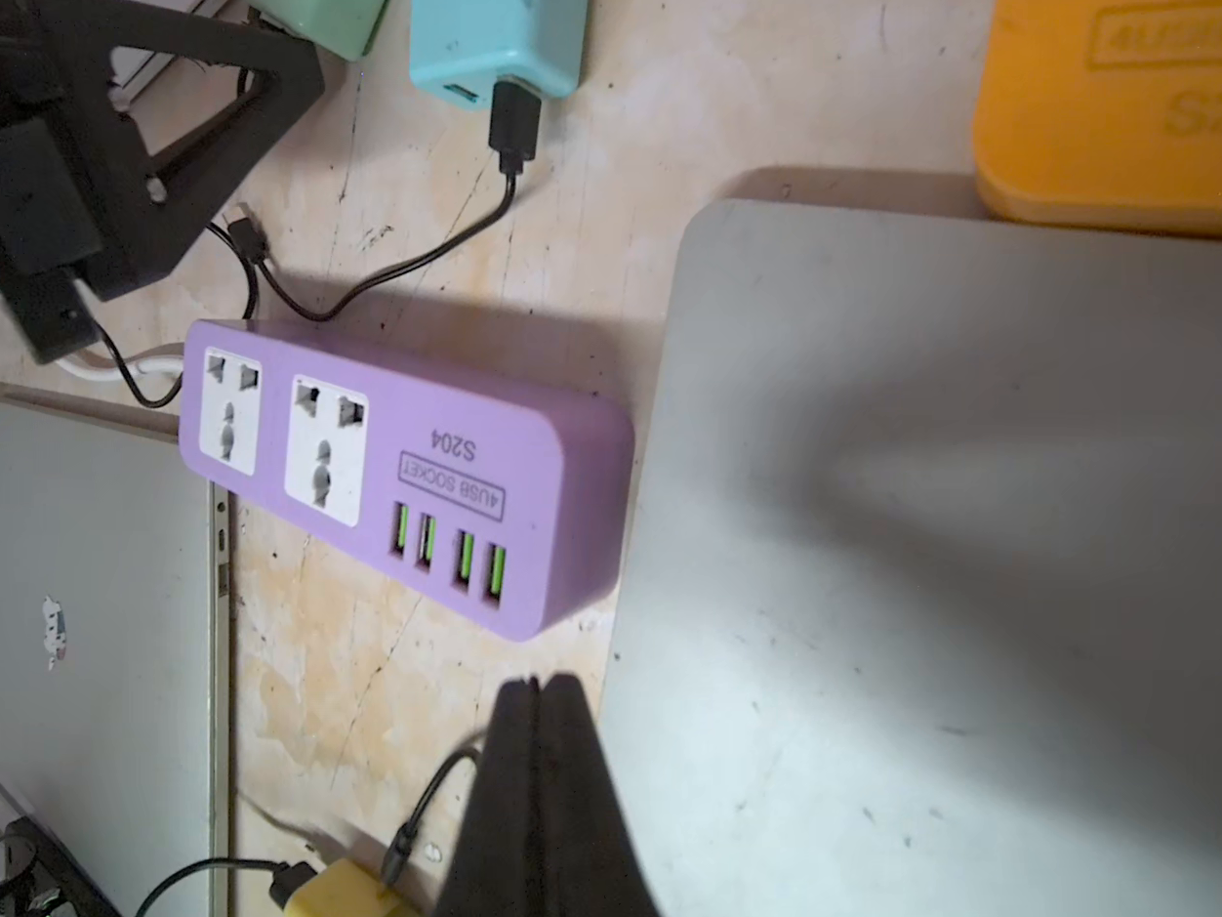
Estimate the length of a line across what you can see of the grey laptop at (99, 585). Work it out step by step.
Actual span ~ 21.8 cm
Edges: (98, 420), (102, 889)
Span in pixels = sqrt((102 - 98)**2 + (889 - 420)**2) = 469 px
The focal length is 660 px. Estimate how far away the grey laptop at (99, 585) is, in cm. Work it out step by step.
Depth = focal length * actual span / span in pixels = 660 * 21.8 / 469 = 30.7 cm
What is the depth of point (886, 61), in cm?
12.8
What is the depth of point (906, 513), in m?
0.115
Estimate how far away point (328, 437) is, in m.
0.182
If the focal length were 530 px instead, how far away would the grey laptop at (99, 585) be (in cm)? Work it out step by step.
Depth = focal length * actual span / span in pixels = 530 * 21.8 / 469 = 24.6 cm
